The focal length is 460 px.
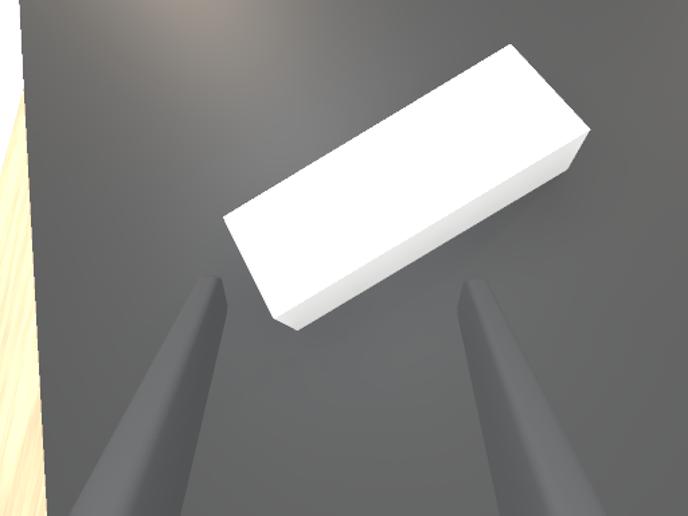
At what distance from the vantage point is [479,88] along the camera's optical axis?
0.199 m

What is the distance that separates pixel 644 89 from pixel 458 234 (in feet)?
0.380

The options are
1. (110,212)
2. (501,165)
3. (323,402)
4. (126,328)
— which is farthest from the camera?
(110,212)

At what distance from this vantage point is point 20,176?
28.3 cm

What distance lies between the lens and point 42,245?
264mm

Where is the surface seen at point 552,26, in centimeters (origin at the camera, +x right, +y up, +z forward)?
(11.1, 12.3, 24.4)

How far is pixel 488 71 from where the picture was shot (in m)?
0.200

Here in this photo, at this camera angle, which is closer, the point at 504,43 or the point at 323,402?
the point at 323,402

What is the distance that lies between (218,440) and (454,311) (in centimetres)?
12.5

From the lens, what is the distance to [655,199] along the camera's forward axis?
208mm

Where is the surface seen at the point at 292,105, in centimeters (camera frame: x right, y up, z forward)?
(-2.9, 8.6, 26.0)

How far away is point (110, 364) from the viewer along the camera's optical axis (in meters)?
0.235

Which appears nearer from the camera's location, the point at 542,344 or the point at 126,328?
the point at 542,344

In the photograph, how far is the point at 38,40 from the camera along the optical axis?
12.41 inches

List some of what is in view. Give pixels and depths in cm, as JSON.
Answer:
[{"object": "block", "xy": [405, 187], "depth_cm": 19.2}]

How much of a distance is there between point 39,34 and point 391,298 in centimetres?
30.7

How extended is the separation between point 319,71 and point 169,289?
0.483 feet

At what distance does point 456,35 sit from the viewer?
25.3 cm
